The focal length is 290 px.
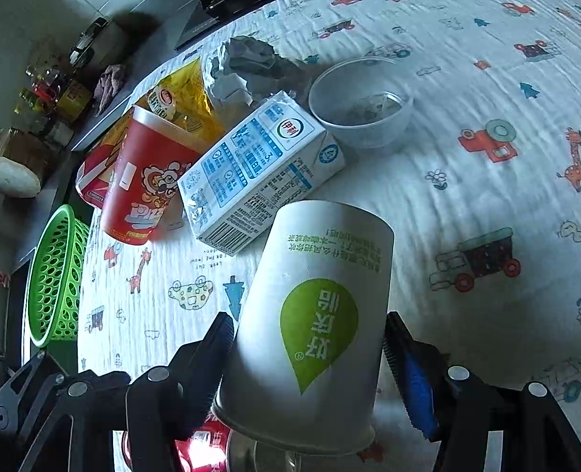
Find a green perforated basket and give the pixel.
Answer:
[52, 272]

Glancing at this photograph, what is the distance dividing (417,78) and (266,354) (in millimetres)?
227

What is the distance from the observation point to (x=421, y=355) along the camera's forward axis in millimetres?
81

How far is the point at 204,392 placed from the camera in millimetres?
80

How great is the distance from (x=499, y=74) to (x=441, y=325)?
20.1 cm

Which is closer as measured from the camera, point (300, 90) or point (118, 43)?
point (300, 90)

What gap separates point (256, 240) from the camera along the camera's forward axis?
0.211m

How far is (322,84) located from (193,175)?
5.45 inches

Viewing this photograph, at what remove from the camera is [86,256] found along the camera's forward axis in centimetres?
34.1

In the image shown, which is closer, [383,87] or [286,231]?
[286,231]

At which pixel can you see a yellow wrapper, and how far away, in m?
(185,91), 0.240 m

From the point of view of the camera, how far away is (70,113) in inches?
27.19

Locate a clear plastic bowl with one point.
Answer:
(361, 103)

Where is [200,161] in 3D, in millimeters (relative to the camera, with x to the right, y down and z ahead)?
(-68, -56, 208)

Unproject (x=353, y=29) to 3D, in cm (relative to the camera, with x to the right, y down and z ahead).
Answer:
(6.4, -22.4, 25.3)

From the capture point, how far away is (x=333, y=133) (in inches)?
6.76

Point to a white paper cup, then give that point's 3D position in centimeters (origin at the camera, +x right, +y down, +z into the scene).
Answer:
(311,338), at (0.6, 3.1, 8.5)

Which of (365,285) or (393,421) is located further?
(393,421)

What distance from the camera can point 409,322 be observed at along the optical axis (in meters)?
0.146

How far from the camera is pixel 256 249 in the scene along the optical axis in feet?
0.682

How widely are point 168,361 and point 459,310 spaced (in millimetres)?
217
